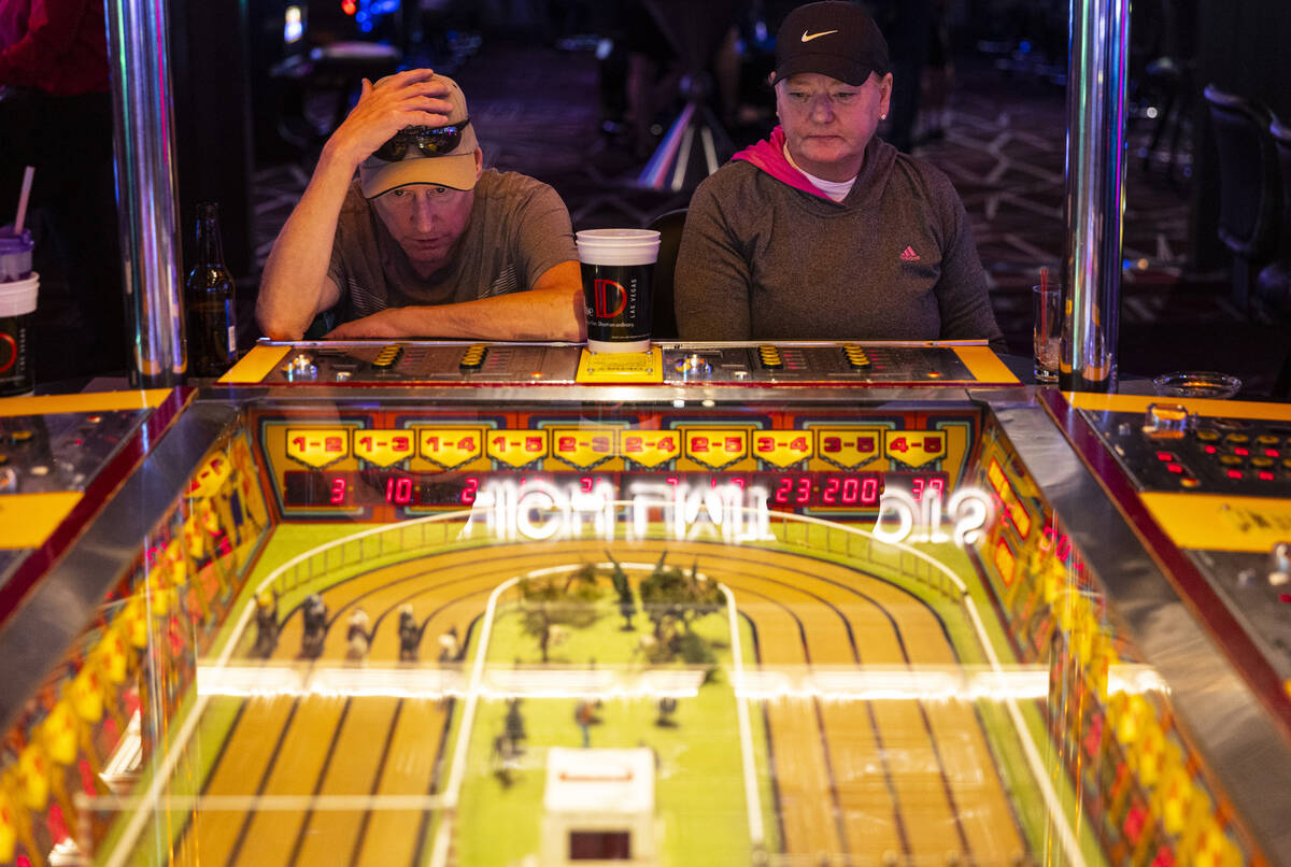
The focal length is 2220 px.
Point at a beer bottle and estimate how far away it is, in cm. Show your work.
Position in the image: (211, 301)
Opposite edges: (208, 201), (212, 375)
Size in pixels = √((212 - 208)² + (375 - 201)²) = 174 px
Physical size ≈ 22.4 cm
Depth = focal length × physical size / size in pixels = 2220 × 22.4 / 174 = 285.8 cm
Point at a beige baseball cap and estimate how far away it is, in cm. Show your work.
Position in the image: (426, 153)
Opposite edges: (363, 192), (471, 125)
Size in pixels = √((471 - 363)² + (192 - 125)²) = 127 px
Physical size ≈ 18.3 cm
Depth = focal length × physical size / size in pixels = 2220 × 18.3 / 127 = 319.9 cm
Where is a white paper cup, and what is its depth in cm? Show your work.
Position in the image: (618, 286)
Opposite edges: (618, 228), (619, 351)
Size in pixels = √((619 - 618)² + (351 - 228)²) = 123 px
Physical size ≈ 15.9 cm
Depth = focal length × physical size / size in pixels = 2220 × 15.9 / 123 = 287.0 cm
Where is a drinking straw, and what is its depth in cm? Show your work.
Position in the image: (1045, 304)
Opposite edges: (1044, 267), (1046, 342)
Size in pixels = √((1046 - 1044)² + (342 - 267)²) = 75 px
Physical size ≈ 9.5 cm
Depth = focal length × physical size / size in pixels = 2220 × 9.5 / 75 = 281.2 cm
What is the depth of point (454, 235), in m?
3.34
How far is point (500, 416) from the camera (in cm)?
265.8
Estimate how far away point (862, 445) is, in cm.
263.4
